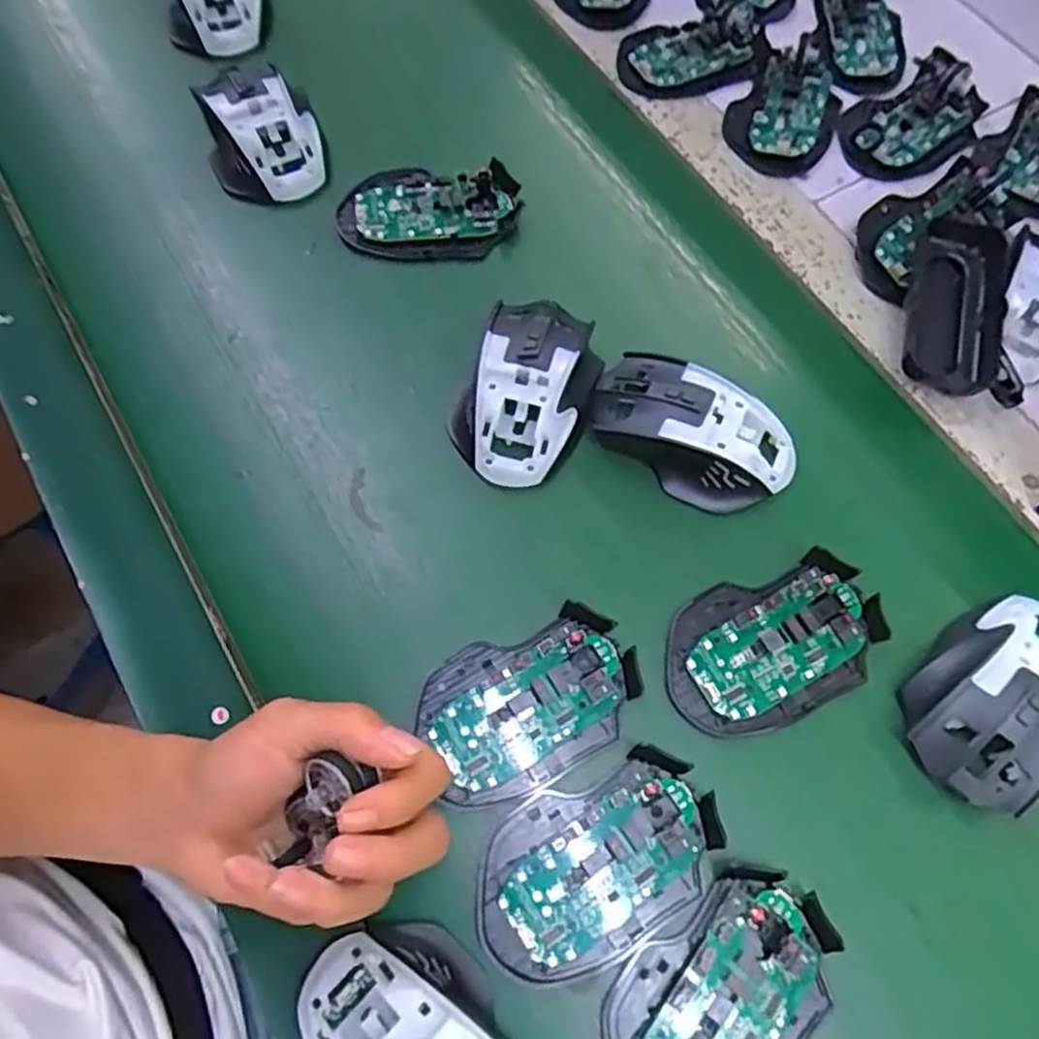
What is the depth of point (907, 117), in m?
0.529
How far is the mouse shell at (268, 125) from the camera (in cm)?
49.6
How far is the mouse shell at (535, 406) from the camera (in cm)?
42.2
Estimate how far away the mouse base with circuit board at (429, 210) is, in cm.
48.8
